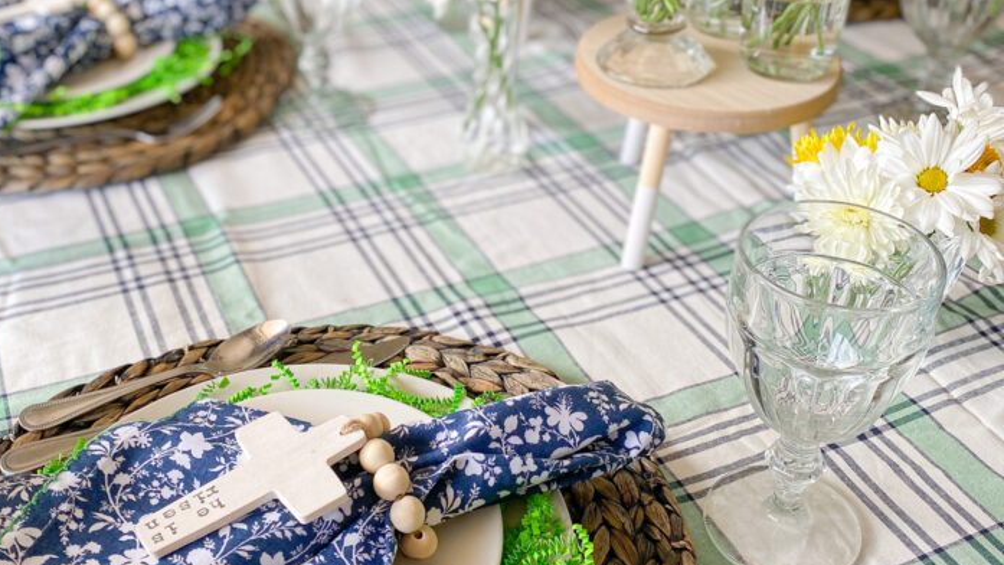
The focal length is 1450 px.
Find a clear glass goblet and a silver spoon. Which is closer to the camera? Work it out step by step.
Clear glass goblet: pixel (816, 371), depth ≈ 59.5 cm
Silver spoon: pixel (211, 365), depth ≈ 70.1 cm
Compare the depths: 59.5 < 70.1
Closer: clear glass goblet
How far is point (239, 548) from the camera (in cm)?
55.8
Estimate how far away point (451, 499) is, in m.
0.587
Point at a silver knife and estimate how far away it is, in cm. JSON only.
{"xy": [66, 441], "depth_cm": 63.8}
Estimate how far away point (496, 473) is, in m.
0.591
